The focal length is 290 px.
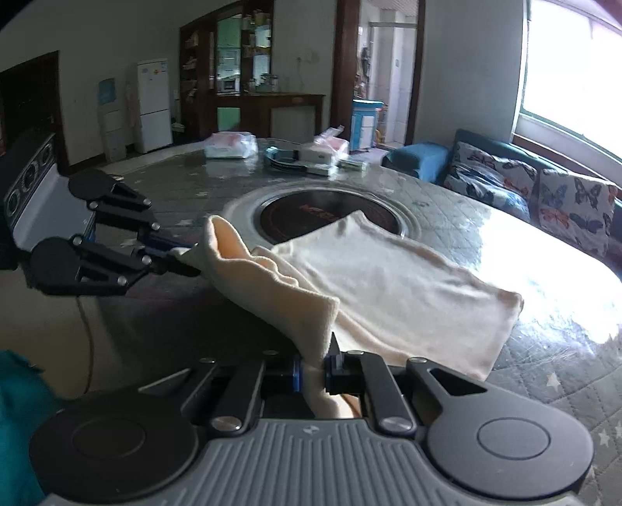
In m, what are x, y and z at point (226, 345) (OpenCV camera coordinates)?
(-0.078, 0.069, 0.246)

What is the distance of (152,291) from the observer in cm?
29.6

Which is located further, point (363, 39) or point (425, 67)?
point (363, 39)

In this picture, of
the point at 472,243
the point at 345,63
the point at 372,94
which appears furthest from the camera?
the point at 372,94

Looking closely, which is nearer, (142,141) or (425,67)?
(425,67)

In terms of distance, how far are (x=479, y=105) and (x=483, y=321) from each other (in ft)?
7.000

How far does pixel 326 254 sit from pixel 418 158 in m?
1.321

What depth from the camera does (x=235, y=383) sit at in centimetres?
7.8

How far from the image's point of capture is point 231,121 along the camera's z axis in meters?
3.399

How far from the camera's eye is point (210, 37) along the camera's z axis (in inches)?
123.17

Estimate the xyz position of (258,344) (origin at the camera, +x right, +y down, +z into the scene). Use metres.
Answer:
(-0.048, 0.068, 0.250)

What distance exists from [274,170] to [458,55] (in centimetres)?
200.3

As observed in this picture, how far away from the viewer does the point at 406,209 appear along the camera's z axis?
0.505 meters

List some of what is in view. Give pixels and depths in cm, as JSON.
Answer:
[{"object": "round table", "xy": [459, 218], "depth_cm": 49.5}, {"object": "cream garment", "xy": [389, 280], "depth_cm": 32.7}, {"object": "dark round hotplate", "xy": [331, 212], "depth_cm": 48.1}]

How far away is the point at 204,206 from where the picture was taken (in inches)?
18.72

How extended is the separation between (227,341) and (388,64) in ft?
15.660

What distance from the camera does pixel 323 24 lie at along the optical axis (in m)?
2.011

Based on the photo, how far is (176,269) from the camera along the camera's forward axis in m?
0.235
